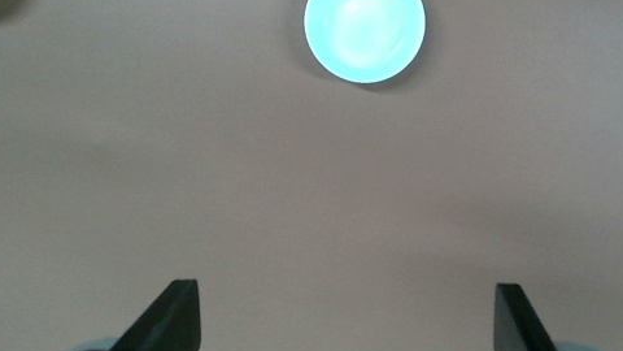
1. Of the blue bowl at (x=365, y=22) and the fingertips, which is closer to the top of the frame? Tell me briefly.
The blue bowl at (x=365, y=22) is nearer the top of the frame than the fingertips.
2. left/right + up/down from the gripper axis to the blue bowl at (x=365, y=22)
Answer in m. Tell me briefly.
Move 0.006 m left and 0.110 m up.
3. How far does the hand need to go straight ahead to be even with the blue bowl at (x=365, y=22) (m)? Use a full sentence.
The axial distance from the jaws to the blue bowl at (x=365, y=22) is 0.384 m.
